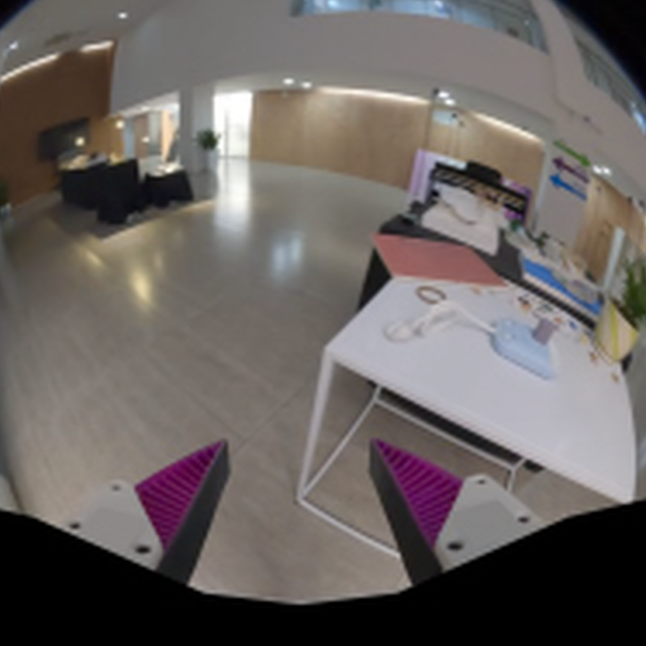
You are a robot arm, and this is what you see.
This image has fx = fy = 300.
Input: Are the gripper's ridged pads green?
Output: No, the ridged pads on the gripper are purple.
Input: Camera-wise, the spot at pixel x=143, y=502 or the spot at pixel x=243, y=423, which is closer?
Output: The spot at pixel x=143, y=502.
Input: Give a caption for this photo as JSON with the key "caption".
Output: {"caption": "A gripper's view of a cluttered table in a spacious, shiny-floored lobby"}
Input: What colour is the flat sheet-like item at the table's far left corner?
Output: Pinkish red
Input: Next, the distance between the spot at pixel x=143, y=502 and the spot at pixel x=88, y=357.
Output: 1.95 meters.
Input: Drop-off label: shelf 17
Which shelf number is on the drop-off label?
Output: The drop-off label says shelf 17.
Input: Give an estimate of the distance between the spot at pixel x=433, y=119 and the white table at x=433, y=388.
Output: 5.88 meters.
Input: camera distance: the spot at pixel x=354, y=305 less than the white table at x=433, y=388? Reply YES or NO.
Output: NO.
